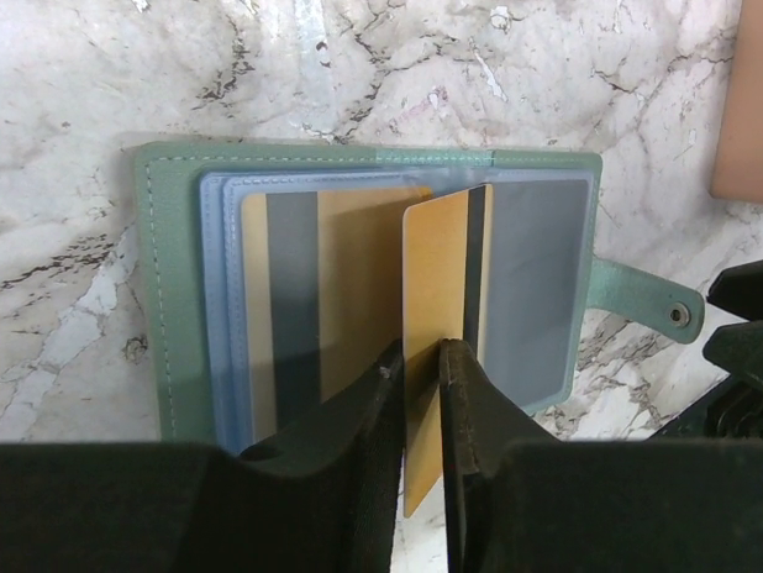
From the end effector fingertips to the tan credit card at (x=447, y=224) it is 4 cm.
